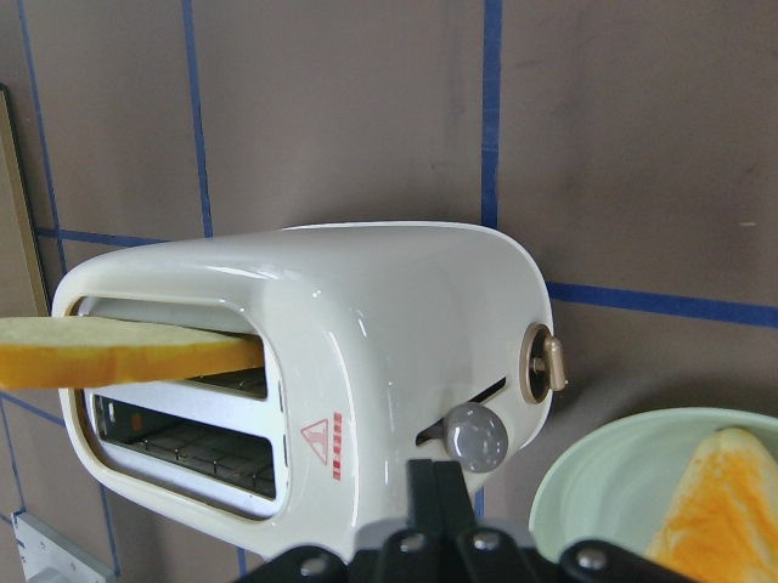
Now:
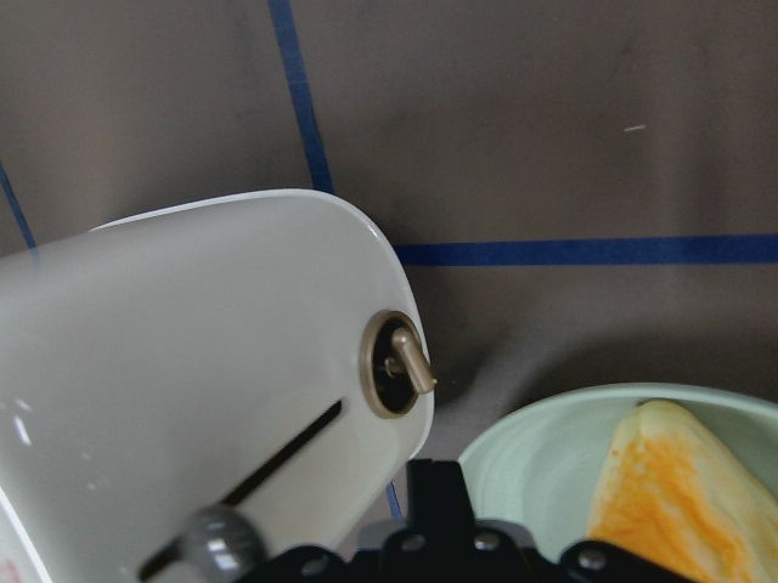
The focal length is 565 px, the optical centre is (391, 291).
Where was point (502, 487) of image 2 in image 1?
[587, 490]
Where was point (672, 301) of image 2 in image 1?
[756, 354]
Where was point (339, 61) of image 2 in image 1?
[528, 141]
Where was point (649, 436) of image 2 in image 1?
[728, 450]
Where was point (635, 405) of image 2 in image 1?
[714, 430]
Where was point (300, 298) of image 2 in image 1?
[495, 298]
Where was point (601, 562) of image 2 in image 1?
on the gripper
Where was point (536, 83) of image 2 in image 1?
[679, 181]
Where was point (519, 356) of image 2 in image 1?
[623, 382]
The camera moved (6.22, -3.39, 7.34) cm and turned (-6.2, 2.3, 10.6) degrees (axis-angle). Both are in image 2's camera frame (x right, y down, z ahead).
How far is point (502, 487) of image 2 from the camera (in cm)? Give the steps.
In image 1: (587, 490)
Lens distortion: small
Corrected for the turn = (587, 490) rotated by (6.2, -2.3, -10.6) degrees = (583, 386)
Parallax in y = 386 − 487 = -101 px
Pixels from centre = 386 − 291 = 95 px
Depth = (focal length × move down − pixels from centre × move ahead) / parallax = (565 × (-3.39) − 95 × 7.34) / (-101) = (-1915.35 − 697.3) / (-101) = -2612.65 / (-101) = 25.9 cm
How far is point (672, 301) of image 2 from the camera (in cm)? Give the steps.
In image 1: (756, 354)
Lens distortion: small
Corrected for the turn = (756, 354) rotated by (6.2, -2.3, -10.6) degrees = (724, 228)
Parallax in y = 228 − 301 = -73 px
Pixels from centre = 228 − 291 = -63 px
Depth = (focal length × move down − pixels from centre × move ahead) / parallax = (565 × (-3.39) − (-63) × 7.34) / (-73) = (-1915.35 − (-462.42)) / (-73) = -1452.93 / (-73) = 19.9 cm
